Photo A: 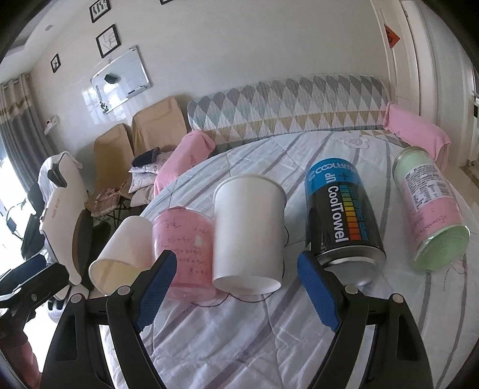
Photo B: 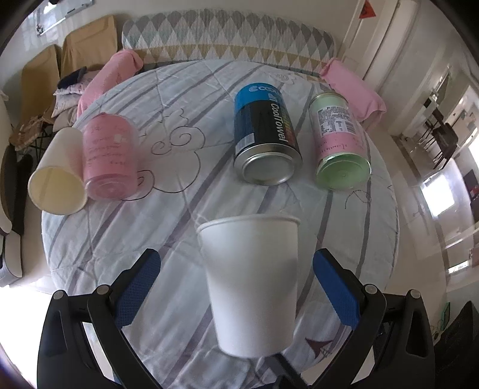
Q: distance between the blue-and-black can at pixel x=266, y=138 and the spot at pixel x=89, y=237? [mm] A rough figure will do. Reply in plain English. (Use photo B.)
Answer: The distance of the blue-and-black can at pixel x=266, y=138 from the spot at pixel x=89, y=237 is about 190 mm.
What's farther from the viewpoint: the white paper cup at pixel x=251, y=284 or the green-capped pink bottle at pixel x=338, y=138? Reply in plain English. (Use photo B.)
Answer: Of the white paper cup at pixel x=251, y=284 and the green-capped pink bottle at pixel x=338, y=138, the more remote from the camera is the green-capped pink bottle.
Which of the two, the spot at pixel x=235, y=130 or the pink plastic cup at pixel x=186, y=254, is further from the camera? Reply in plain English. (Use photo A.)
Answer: Between the spot at pixel x=235, y=130 and the pink plastic cup at pixel x=186, y=254, the more distant from the lens is the spot at pixel x=235, y=130.
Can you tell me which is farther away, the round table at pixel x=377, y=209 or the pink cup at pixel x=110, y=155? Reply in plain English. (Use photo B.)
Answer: Out of the round table at pixel x=377, y=209 and the pink cup at pixel x=110, y=155, the one further from the camera is the round table.
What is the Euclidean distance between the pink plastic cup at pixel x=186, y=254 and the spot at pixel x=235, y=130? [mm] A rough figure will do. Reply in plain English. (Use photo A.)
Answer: Between the pink plastic cup at pixel x=186, y=254 and the spot at pixel x=235, y=130, the distance is 1152 mm.
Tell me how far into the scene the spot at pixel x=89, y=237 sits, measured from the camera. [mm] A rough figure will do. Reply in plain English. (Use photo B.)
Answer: The estimated depth of the spot at pixel x=89, y=237 from the camera is 136 mm.
